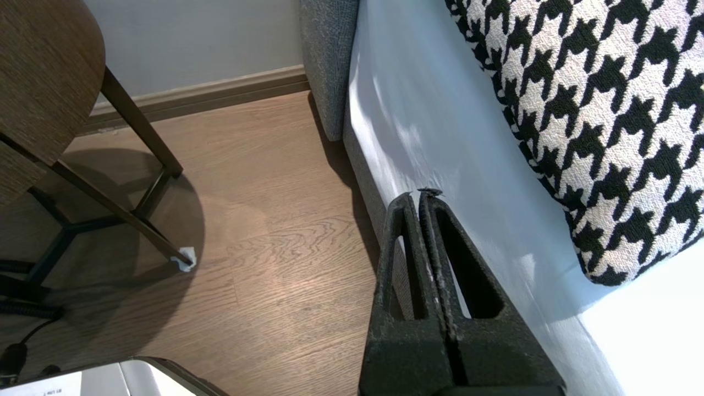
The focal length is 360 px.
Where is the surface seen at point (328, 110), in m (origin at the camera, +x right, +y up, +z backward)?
(-0.048, 0.157, -0.639)

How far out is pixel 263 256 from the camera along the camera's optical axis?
2.712ft

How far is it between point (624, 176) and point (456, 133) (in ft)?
0.48

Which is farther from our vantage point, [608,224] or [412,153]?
[412,153]

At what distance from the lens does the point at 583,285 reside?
8.13 inches

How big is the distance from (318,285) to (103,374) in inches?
17.06

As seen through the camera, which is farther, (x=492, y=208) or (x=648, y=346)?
(x=492, y=208)

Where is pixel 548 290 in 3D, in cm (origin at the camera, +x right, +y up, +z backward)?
(12.5, -6.0, -23.0)

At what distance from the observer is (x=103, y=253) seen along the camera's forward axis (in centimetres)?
79.6

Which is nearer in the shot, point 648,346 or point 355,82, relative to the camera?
point 648,346

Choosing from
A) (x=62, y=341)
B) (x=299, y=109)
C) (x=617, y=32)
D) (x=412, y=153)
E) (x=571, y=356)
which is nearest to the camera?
(x=617, y=32)

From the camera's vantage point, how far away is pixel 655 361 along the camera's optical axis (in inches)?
7.55

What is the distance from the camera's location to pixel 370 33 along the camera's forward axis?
37.7cm

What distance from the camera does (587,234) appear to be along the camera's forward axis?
0.585 feet

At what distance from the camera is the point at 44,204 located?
0.76m

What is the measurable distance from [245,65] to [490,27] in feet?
2.53

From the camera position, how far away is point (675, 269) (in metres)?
0.19

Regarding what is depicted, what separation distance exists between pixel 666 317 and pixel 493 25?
18.5 cm

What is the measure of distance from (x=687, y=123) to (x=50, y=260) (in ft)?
3.17

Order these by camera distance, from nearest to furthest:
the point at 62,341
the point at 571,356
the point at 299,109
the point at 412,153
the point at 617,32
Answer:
1. the point at 617,32
2. the point at 571,356
3. the point at 412,153
4. the point at 62,341
5. the point at 299,109

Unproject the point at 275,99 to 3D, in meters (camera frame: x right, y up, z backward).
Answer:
(-0.227, 0.281, -1.011)

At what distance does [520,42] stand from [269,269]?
2.395 feet

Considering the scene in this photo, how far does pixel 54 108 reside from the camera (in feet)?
1.07
